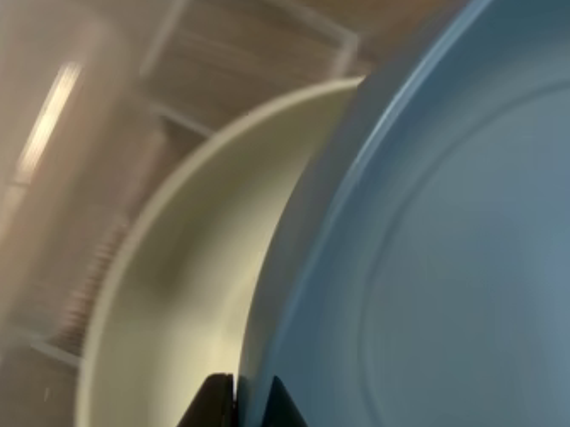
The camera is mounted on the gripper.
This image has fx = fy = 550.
The camera depth at the spot at 157,172 is 22.7 cm.
The distance between the lens and the spot at 82,244 is 21.8 cm.
Out of the spot at 4,153 and the spot at 371,65, closest to the camera is the spot at 4,153.
The spot at 155,111 lies at roughly 22.8 cm from the camera.
